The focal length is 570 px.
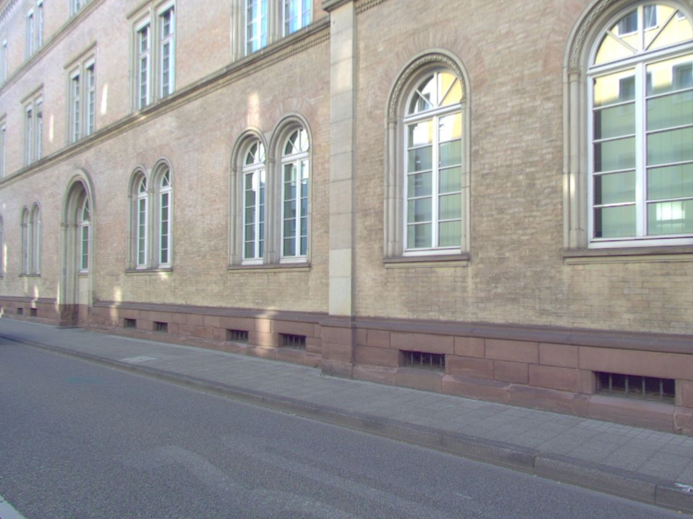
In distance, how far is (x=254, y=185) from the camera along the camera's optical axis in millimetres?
11841

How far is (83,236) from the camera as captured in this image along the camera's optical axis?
20392 millimetres

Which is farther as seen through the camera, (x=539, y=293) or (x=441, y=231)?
(x=441, y=231)

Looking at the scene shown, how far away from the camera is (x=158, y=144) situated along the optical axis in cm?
1488

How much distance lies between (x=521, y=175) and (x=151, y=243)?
1104cm

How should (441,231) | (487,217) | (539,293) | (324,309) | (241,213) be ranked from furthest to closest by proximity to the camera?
(241,213) > (324,309) > (441,231) > (487,217) > (539,293)

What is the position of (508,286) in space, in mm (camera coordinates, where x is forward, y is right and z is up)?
(6873, 2000, -324)

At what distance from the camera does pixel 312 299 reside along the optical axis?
10.1 metres

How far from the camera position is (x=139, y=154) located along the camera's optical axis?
1572 cm

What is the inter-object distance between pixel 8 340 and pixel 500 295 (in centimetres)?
1515

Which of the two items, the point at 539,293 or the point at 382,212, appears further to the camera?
the point at 382,212

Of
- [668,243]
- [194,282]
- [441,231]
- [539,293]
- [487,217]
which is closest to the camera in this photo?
[668,243]

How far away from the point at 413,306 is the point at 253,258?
214 inches

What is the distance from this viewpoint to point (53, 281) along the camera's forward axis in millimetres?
20856

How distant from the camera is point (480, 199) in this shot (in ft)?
23.6

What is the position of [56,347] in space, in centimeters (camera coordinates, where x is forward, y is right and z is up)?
(1453, -716, -212)

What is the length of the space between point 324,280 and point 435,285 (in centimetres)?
272

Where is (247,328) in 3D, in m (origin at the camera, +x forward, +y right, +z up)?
(11.45, -1.95, -1.34)

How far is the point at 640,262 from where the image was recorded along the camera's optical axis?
18.7 feet

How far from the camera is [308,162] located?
1027 centimetres

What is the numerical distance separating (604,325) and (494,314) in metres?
1.39

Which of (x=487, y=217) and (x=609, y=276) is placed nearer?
(x=609, y=276)

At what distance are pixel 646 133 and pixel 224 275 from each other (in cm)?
882
